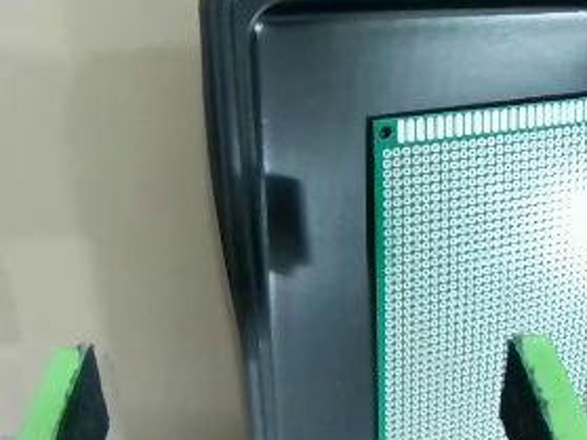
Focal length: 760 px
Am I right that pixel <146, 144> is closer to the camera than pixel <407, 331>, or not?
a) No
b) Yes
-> b
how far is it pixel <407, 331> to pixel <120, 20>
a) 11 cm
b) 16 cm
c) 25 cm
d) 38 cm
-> a
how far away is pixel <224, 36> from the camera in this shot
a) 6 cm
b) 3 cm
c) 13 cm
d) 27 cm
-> c
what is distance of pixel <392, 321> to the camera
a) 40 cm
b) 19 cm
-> b
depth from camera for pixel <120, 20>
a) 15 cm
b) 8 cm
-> a
